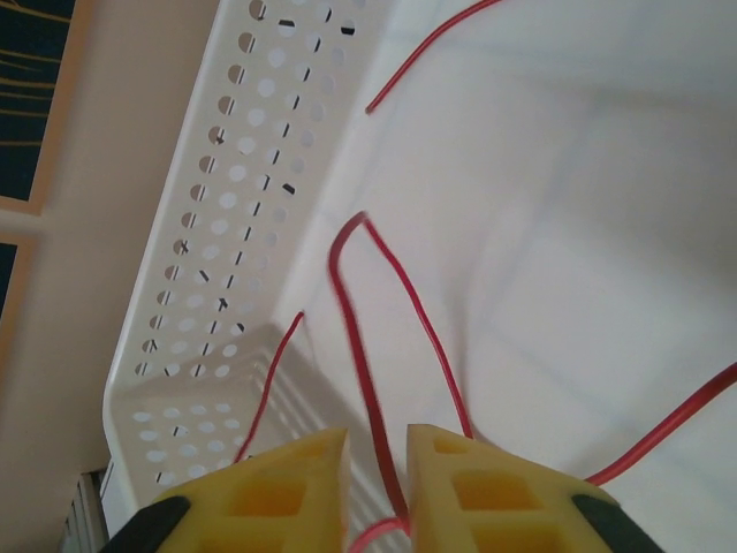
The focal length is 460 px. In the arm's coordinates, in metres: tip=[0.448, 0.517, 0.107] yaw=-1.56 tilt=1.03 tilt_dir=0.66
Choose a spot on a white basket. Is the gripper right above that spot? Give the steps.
White basket: pixel (551, 201)
Going straight down, the gripper lands at: (555, 433)
Gap right in the picture ≈ 0.011 m
Gap up in the picture ≈ 0.079 m
Picture right, in the arm's axes = (cos(yaw), sin(yaw)) = (cos(-1.56), sin(-1.56)) = (0.011, -1.000)
Picture up, in the arm's axes = (-sin(yaw), cos(yaw)) = (1.000, 0.011)
Move = gap right × picture right + gap up × picture up = 0.011 × (0.011, -1.000) + 0.079 × (1.000, 0.011) = (0.079, -0.010) m
New position = tip + move = (0.448, 0.517) + (0.079, -0.010) = (0.527, 0.507) m
Distance to move = √(0.079² + (-0.010)²) = 0.080 m
Lined up (within 0.02 m)? 0.080 ≥ 0.02, so no
